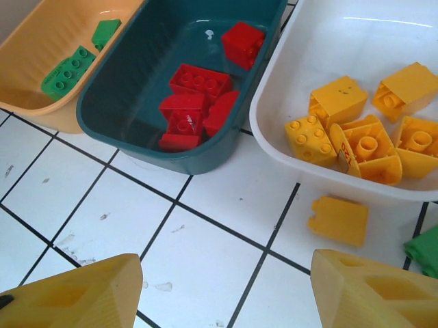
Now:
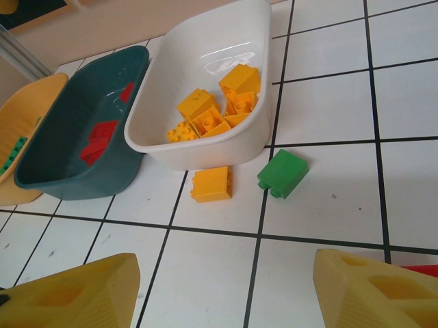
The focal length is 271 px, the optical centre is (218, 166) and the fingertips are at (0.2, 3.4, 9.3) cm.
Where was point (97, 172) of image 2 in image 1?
[197, 155]
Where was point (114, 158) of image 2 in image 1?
[221, 142]
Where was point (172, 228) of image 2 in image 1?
[271, 253]
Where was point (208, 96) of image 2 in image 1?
[362, 95]
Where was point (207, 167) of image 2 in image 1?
[335, 196]
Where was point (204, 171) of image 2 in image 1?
[332, 201]
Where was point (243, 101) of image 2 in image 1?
[427, 133]
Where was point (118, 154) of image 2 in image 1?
[227, 137]
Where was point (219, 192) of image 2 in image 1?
[350, 239]
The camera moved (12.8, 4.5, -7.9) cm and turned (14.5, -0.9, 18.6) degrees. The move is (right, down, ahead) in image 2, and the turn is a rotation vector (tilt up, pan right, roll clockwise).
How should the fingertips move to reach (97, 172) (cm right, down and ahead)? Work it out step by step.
Same point in image 1: (197, 155)
Lens distortion: small
Corrected for the turn = (197, 155) rotated by (-14.5, 0.9, -18.6) degrees = (210, 230)
Shift in x = 210 − 97 = 113 px
Pixels from centre = 210 − 218 = -8 px
Depth = (focal length × move right − pixels from centre × move ahead) ÷ shift = (271 × 12.8 − (-8) × (-7.9)) ÷ 113 = (3468.8 − 63.2) ÷ 113 = 3405.6 ÷ 113 = 30.1 cm
Right of the camera = (x − centre x) × depth ÷ focal length = (97 − 218) × 30.1 ÷ 271 = -13.4 cm
Down from the camera = (y − centre y) × depth ÷ focal length = (172 − 166) × 30.1 ÷ 271 = 0.7 cm
Offset = (right, down, depth) − fingertips = (-13.4, 0.7, 30.1) − (0.2, 3.4, 9.3) = (-13.6, -2.7, 20.8) cm
Between the fingers? no
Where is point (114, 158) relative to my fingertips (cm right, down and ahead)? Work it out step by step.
Same point in image 1: (221, 142)
Lens distortion: small
Corrected for the turn = (221, 142) rotated by (-14.5, 0.9, -18.6) degrees = (229, 209)
Shift in x = 229 − 114 = 115 px
Pixels from centre = 229 − 218 = 11 px
Depth = (focal length × move right − pixels from centre × move ahead) ÷ shift = (271 × 12.8 − 11 × (-7.9)) ÷ 115 = (3468.8 − (-86.9)) ÷ 115 = 3555.7 ÷ 115 = 30.9 cm
Right of the camera = (x − centre x) × depth ÷ focal length = (114 − 218) × 30.9 ÷ 271 = -11.9 cm
Down from the camera = (y − centre y) × depth ÷ focal length = (158 − 166) × 30.9 ÷ 271 = -0.9 cm
Offset = (right, down, depth) − fingertips = (-11.9, -0.9, 30.9) − (0.2, 3.4, 9.3) = (-12.1, -4.3, 21.6) cm
Between the fingers? no
